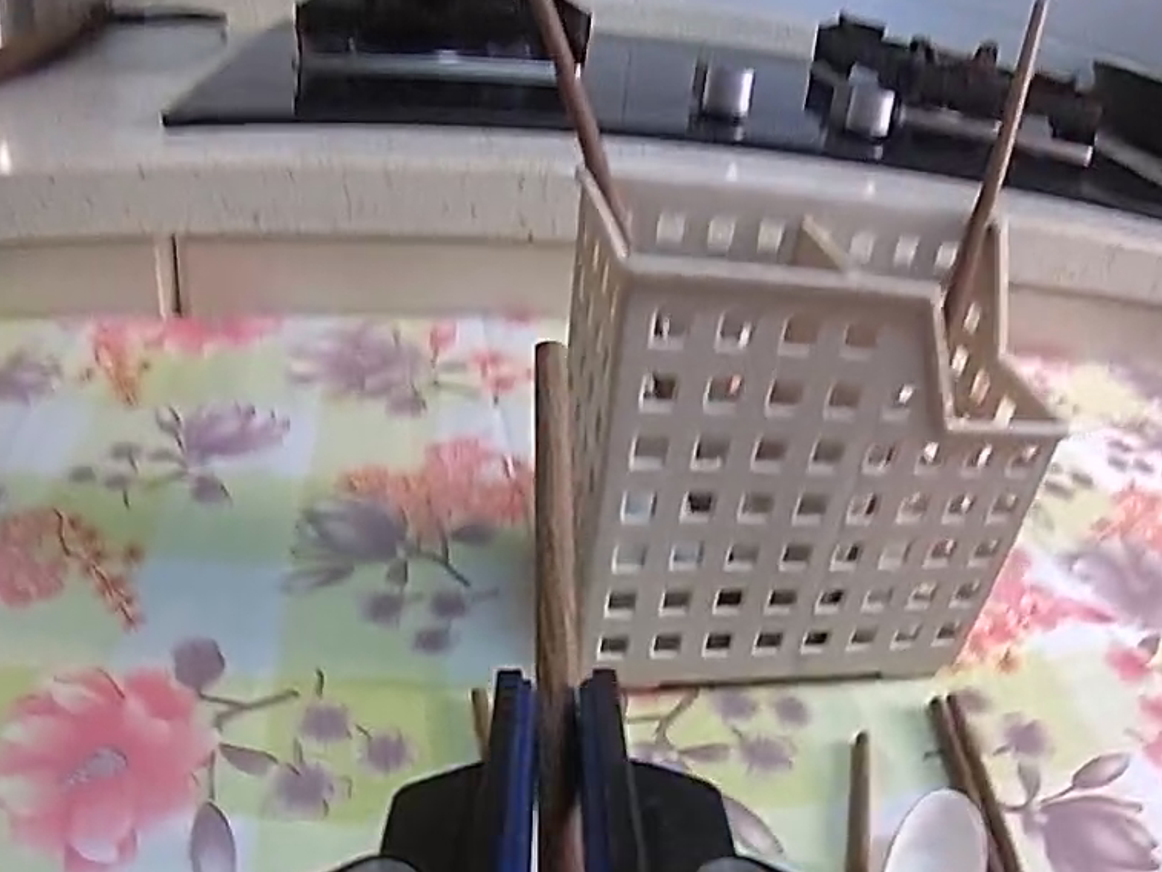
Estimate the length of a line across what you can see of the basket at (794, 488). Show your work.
Actual span ≈ 15.1 cm
Opposite edges: (814, 222), (820, 680)
Apparent span = √((820 − 814)² + (680 − 222)²) = 458 px
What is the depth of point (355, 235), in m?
0.49
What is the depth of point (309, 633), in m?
0.31
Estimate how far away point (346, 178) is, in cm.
45.4
